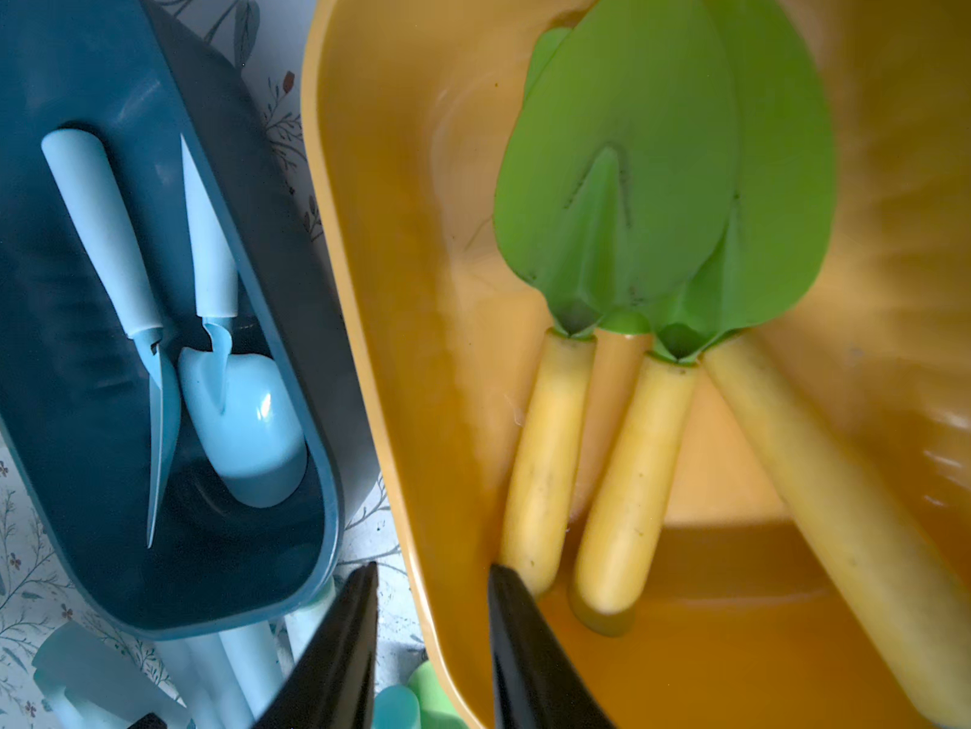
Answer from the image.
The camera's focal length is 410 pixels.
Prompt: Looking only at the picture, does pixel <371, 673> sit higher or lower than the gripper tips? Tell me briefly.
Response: Pixel <371, 673> is lower in the picture.

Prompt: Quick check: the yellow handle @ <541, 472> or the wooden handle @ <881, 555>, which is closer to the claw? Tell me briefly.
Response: closer: the yellow handle

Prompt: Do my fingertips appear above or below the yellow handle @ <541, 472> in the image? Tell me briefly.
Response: In the image, the fingertips are below the yellow handle @ <541, 472>.

